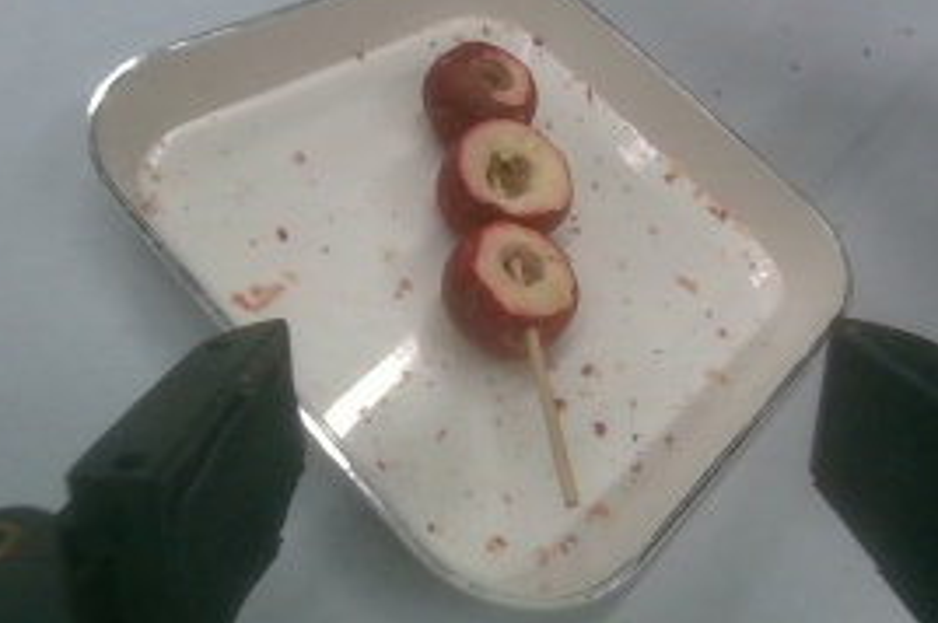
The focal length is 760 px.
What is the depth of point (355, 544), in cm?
14.6
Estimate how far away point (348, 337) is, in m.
0.165
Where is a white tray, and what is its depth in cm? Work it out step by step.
Location: (264, 148)
Edge pixels: (255, 22), (710, 478)
Apparent span = sqrt((710 - 255)**2 + (478 - 22)**2) = 644 px
True span ~ 15.4 cm
Depth = focal length * true span / apparent span = 760 * 15.4 / 644 = 18.2 cm
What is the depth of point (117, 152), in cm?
16.1
